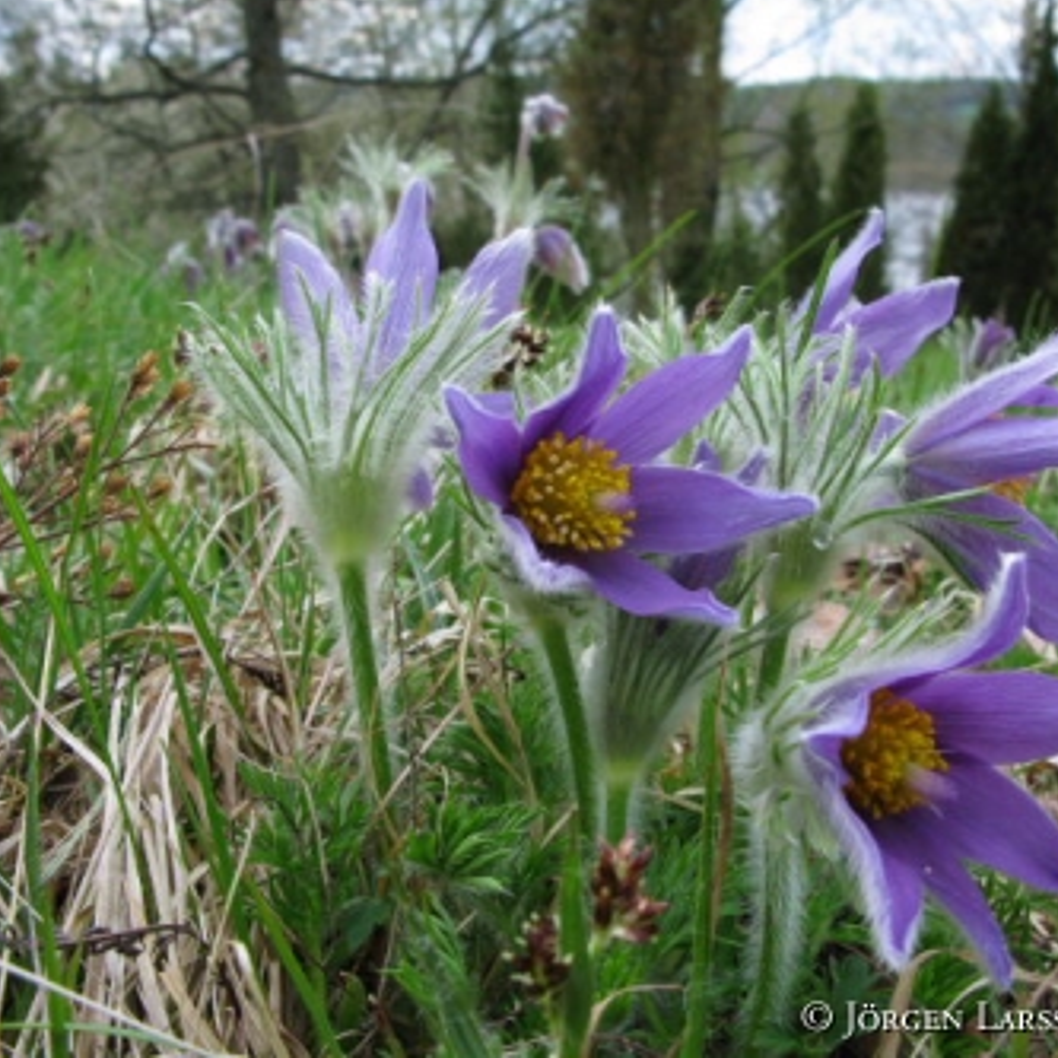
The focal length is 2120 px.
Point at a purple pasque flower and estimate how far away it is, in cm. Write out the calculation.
Pixel: (948, 776)
Edges: (897, 967), (1008, 557)
Span in pixels = sqrt((1008 - 897)^2 + (967 - 557)^2) = 425 px
Physical span ≈ 5.7 cm
Distance = focal length * physical span / span in pixels = 2120 * 5.7 / 425 = 28.4 cm
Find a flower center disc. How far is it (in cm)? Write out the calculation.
Pixel: (573, 494)
Edges: (529, 455), (627, 535)
Span in pixels = sqrt((627 - 529)^2 + (535 - 455)^2) = 127 px
Physical span ≈ 1.7 cm
Distance = focal length * physical span / span in pixels = 2120 * 1.7 / 127 = 28.4 cm
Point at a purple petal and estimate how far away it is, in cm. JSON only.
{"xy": [1050, 443], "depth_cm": 30.4}
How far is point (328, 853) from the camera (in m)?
0.310
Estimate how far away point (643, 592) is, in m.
0.281
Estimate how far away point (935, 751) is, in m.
0.289
